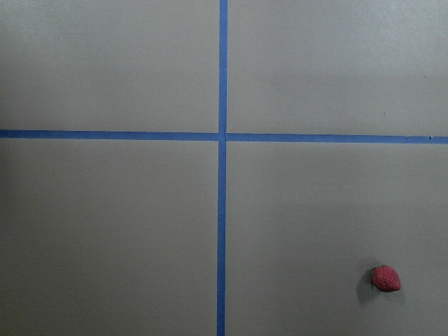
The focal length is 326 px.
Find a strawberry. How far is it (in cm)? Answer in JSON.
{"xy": [386, 278], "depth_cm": 37.8}
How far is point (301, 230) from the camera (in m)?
0.404
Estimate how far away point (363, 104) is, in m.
0.410
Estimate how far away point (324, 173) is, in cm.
40.6
